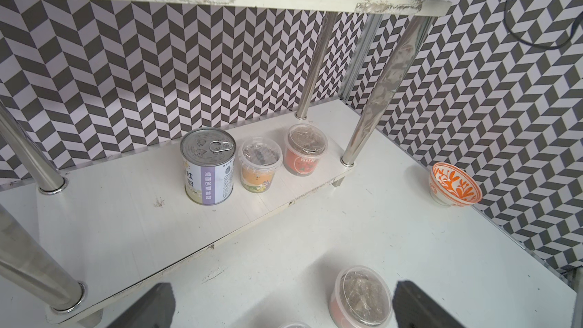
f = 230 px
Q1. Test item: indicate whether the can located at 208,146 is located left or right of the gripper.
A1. left

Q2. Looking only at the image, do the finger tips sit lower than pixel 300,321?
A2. no

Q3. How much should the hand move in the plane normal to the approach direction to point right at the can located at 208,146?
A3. 3.5 in left; 1.8 in down

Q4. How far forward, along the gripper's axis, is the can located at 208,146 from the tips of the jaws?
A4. 9.1 in

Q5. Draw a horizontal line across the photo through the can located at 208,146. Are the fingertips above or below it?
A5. below

